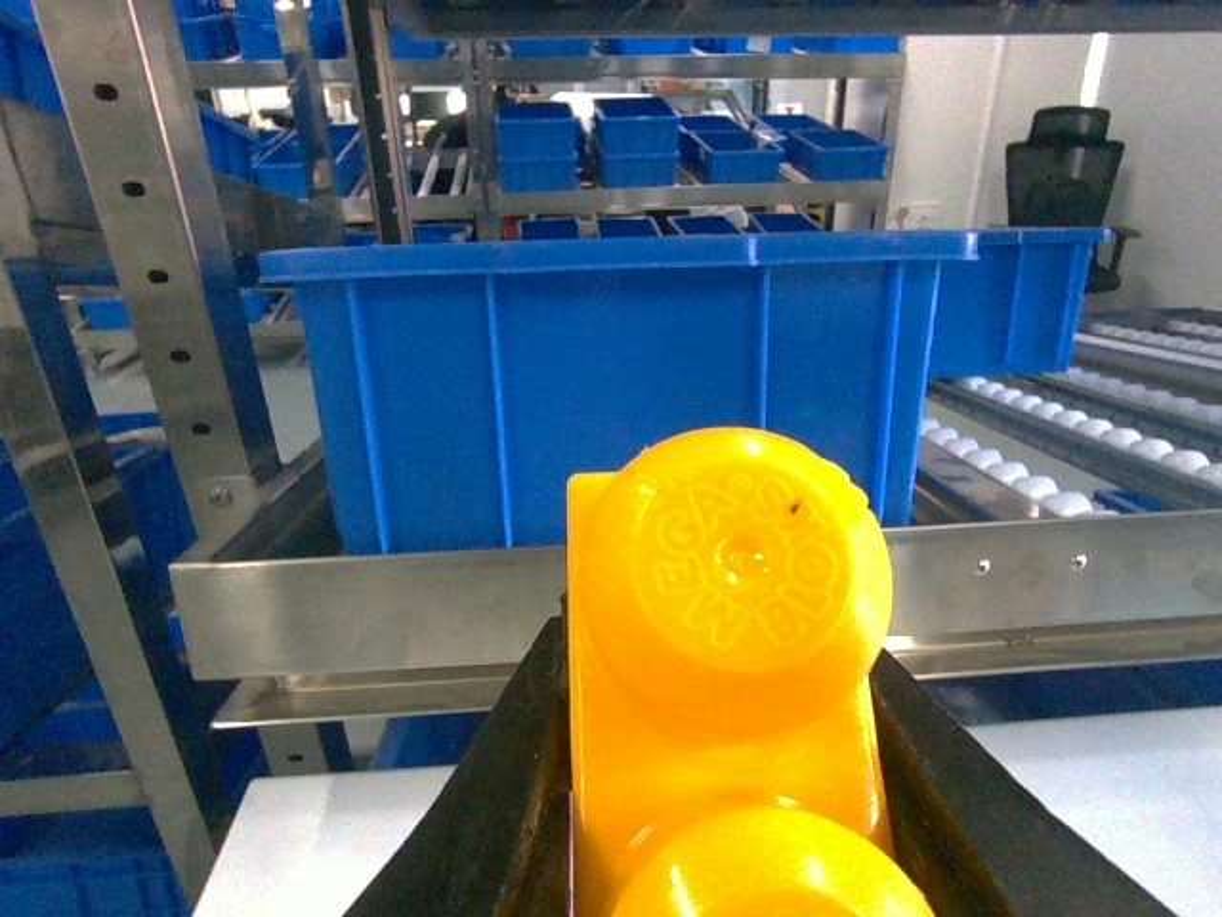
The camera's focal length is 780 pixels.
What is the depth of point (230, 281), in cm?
49.0
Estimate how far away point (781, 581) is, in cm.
6.8
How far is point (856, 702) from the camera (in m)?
0.07
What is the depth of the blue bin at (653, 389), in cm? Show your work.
Real span: about 31.6 cm
Edge pixels: (317, 402), (927, 379)
Apparent span = sqrt((927 - 317)^2 + (402 - 379)^2) = 610 px
Distance = focal length * real span / apparent span = 780 * 31.6 / 610 = 40.4 cm
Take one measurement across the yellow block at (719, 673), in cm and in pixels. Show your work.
Real span: about 2.8 cm
Edge pixels: (571, 678), (867, 670)
Apparent span = sqrt((867 - 571)^2 + (678 - 670)^2) = 296 px
